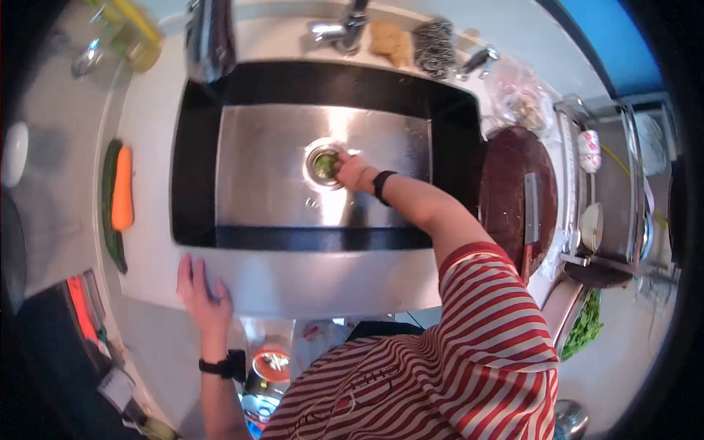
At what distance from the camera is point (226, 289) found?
1.094 feet

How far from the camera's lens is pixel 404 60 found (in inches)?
14.12

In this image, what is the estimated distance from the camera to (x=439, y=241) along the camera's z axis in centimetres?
27.3

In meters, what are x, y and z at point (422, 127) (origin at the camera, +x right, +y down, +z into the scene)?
(0.233, -0.248, 0.605)

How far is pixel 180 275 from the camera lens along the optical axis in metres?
0.302

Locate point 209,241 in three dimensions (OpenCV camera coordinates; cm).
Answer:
(-34.5, 7.7, 50.9)

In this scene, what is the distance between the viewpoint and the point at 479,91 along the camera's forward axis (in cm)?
39.9

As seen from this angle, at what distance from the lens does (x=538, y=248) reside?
419 millimetres

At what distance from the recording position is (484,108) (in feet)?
1.336

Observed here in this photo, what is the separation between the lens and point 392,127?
602 millimetres

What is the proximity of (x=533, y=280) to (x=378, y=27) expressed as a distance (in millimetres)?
846

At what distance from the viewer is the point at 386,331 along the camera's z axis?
1.313 feet

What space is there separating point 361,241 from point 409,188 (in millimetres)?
482

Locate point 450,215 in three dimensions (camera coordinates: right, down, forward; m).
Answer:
(0.137, 0.006, 0.264)
